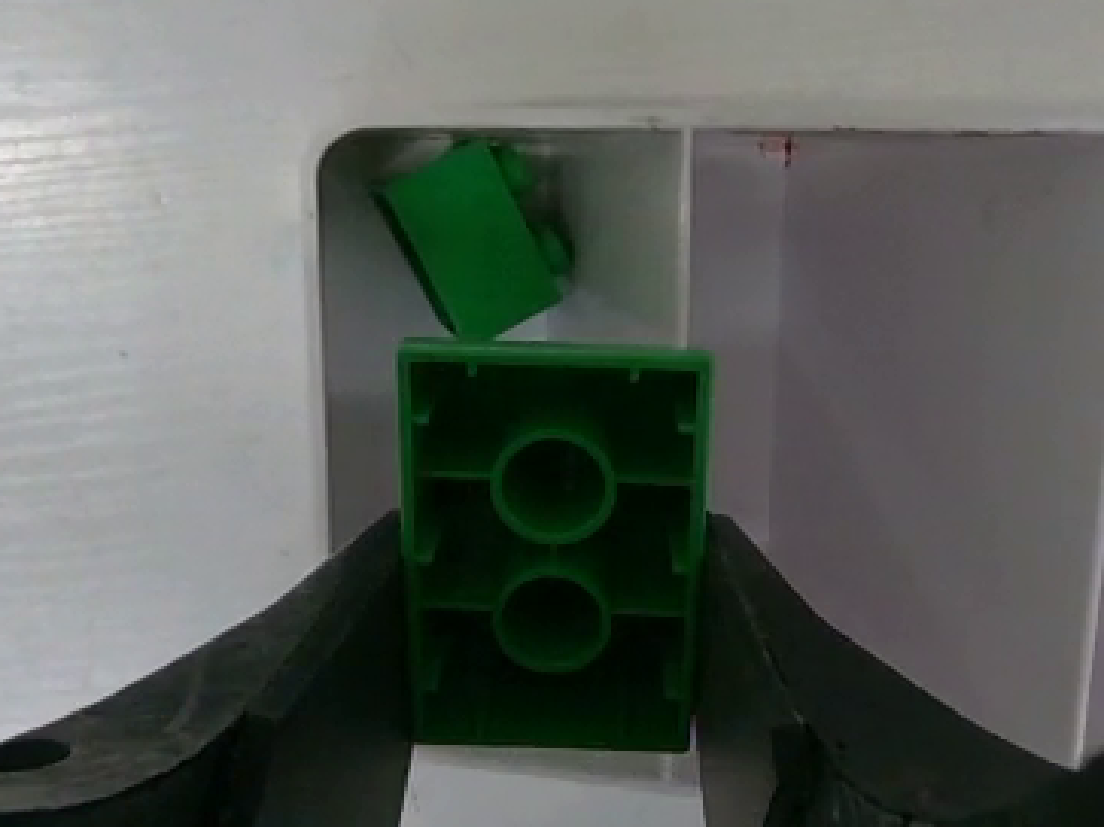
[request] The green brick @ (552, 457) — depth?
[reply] about 13.9 centimeters
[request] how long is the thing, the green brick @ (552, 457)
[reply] about 4.7 centimeters
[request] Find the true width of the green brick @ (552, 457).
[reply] about 3.2 centimeters
